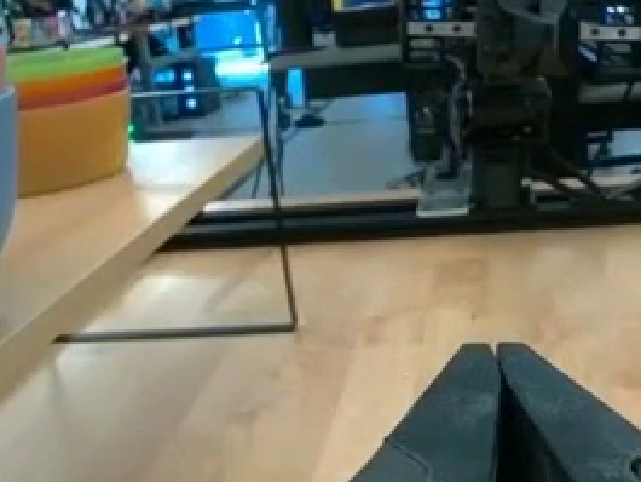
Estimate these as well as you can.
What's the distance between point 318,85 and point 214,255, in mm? Approximately 421 millimetres.
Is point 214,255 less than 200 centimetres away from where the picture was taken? Yes.
